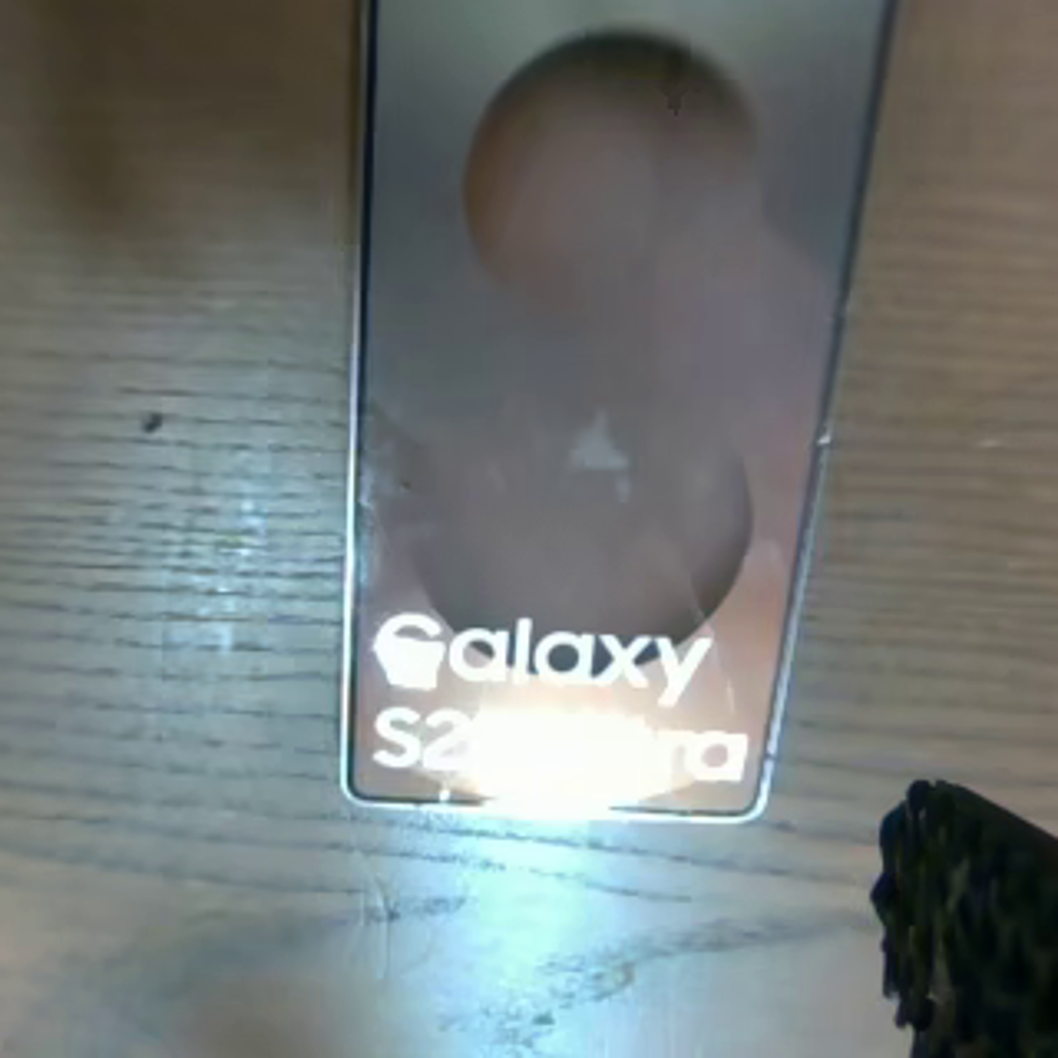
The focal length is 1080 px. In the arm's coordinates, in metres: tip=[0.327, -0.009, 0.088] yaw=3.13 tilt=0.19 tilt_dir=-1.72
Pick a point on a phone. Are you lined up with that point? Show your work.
Phone: at (626, 14)
Going straight down, the gripper lands at: (362, 519)
Offset right in the picture ≈ 0.040 m
Offset up in the picture ≈ 0.080 m
Picture right, in the arm's axes = (cos(yaw), sin(yaw)) = (cos(3.13), sin(3.13)) = (-1.000, 0.012)
Picture up, in the arm's axes = (-sin(yaw), cos(yaw)) = (-0.012, -1.000)
Move = offset right * picture right + offset up * picture up = 0.040 * (-1.000, 0.012) + 0.080 * (-0.012, -1.000) = (-0.041, -0.080) m
Goal = tip + move = (0.327, -0.009) + (-0.041, -0.080) = (0.286, -0.089) m
Length of the move = sqrt((-0.041)^2 + (-0.080)^2) = 0.090 m
Lined up (within 0.02 m)? 0.090 >= 0.02, so no
